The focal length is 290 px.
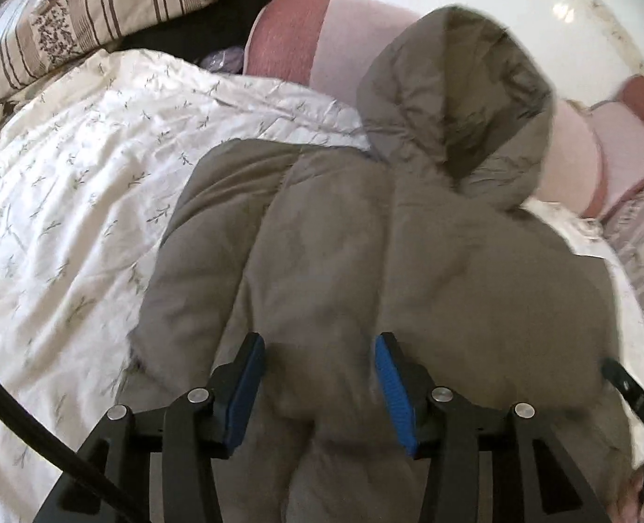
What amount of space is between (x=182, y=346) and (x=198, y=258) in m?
0.044

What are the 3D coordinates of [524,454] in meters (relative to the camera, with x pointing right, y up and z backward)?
(0.051, -0.048, -0.046)

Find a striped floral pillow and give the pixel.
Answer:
[90, 5]

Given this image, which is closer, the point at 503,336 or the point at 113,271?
the point at 503,336

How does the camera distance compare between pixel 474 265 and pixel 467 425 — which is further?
pixel 474 265

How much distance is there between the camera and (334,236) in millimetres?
151

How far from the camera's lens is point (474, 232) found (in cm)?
17.5

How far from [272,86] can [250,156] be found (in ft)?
0.704

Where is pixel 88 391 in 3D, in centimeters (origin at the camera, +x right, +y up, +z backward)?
(-14.4, -7.9, -11.9)

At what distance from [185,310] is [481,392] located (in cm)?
14.6

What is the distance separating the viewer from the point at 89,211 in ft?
0.607

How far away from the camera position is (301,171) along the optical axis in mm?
183

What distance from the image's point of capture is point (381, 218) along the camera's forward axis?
16.3cm

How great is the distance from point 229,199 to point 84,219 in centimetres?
14.8

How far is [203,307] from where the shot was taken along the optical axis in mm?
122

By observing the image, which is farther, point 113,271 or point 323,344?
point 113,271

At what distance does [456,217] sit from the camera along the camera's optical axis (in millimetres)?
179

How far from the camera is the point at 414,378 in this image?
85 millimetres
